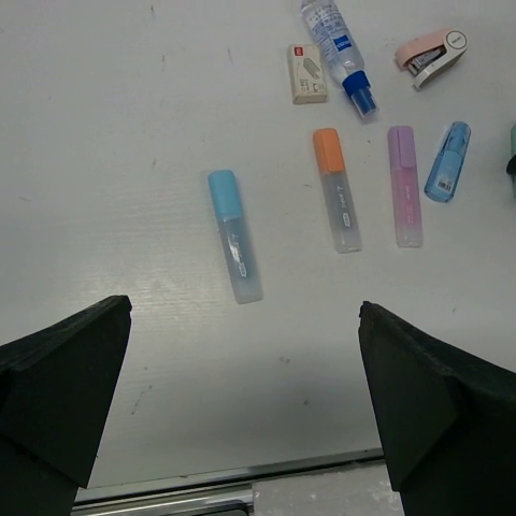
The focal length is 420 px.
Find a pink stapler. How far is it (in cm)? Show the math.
Location: (429, 54)
Edges: (407, 69), (460, 32)
Span in pixels = sqrt((460 - 407)^2 + (69 - 32)^2) = 65 px
Real span ≈ 6.0 cm
Distance = focal length * real span / span in pixels = 420 * 6.0 / 65 = 38.8 cm
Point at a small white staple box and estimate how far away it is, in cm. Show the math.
Location: (307, 81)
Edges: (304, 45), (310, 102)
Span in pixels = sqrt((310 - 304)^2 + (102 - 45)^2) = 57 px
Real span ≈ 5.7 cm
Distance = focal length * real span / span in pixels = 420 * 5.7 / 57 = 42.0 cm
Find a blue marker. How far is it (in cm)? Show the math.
Location: (442, 183)
Edges: (437, 157), (462, 166)
Span in pixels = sqrt((462 - 437)^2 + (166 - 157)^2) = 27 px
Real span ≈ 2.6 cm
Distance = focal length * real span / span in pixels = 420 * 2.6 / 27 = 40.4 cm
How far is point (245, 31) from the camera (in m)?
0.415
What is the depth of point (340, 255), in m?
0.387
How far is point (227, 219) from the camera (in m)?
0.366
